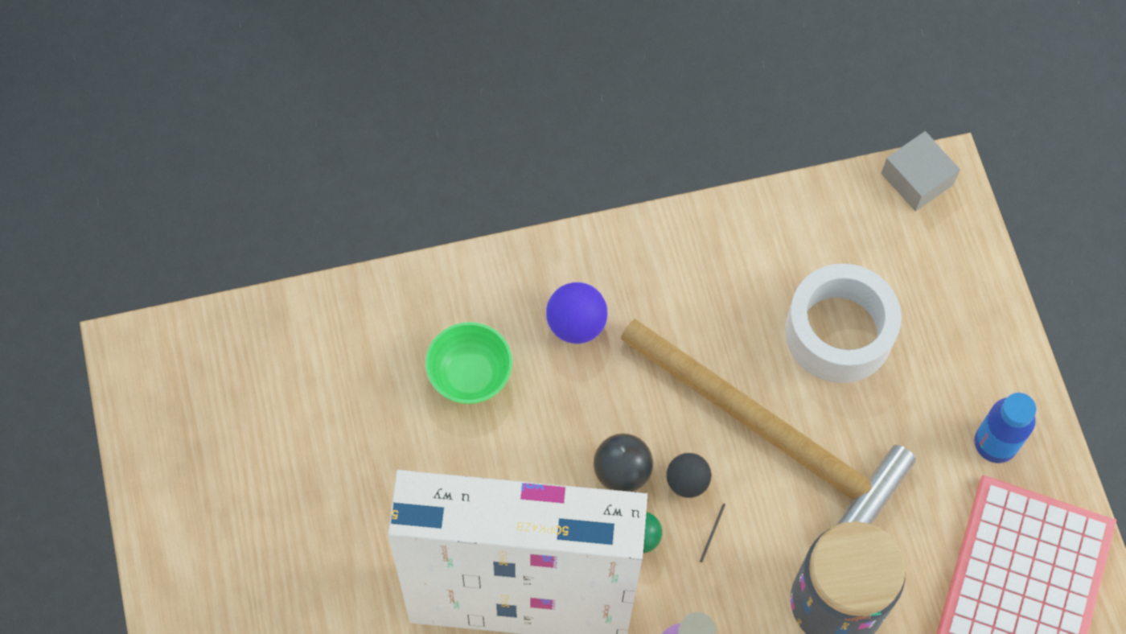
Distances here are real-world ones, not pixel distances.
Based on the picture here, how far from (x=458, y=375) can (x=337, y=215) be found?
1092 millimetres

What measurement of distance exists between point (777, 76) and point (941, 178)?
1.12 m

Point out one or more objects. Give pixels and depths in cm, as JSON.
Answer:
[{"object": "block", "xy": [920, 170], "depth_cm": 187.4}, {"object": "ball", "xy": [577, 312], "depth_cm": 178.2}]

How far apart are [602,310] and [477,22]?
1301 millimetres

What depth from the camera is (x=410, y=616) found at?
5.569 feet

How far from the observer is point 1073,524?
1749 mm

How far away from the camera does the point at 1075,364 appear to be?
2.78 meters

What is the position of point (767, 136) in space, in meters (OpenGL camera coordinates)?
(0.320, 0.283, -2.922)

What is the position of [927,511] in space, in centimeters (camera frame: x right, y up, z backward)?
(34.6, -18.4, -177.0)

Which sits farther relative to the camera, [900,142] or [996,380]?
[900,142]

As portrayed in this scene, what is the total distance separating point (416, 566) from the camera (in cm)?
153.8

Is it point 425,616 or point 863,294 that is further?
point 863,294

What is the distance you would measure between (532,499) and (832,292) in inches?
19.66

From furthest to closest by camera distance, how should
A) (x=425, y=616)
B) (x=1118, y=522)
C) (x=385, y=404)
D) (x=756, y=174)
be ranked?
(x=756, y=174)
(x=1118, y=522)
(x=385, y=404)
(x=425, y=616)

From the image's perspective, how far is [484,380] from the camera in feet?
5.94

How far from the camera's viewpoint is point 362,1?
300.8 cm

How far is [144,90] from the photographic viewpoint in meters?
2.94

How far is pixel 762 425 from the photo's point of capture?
5.830ft
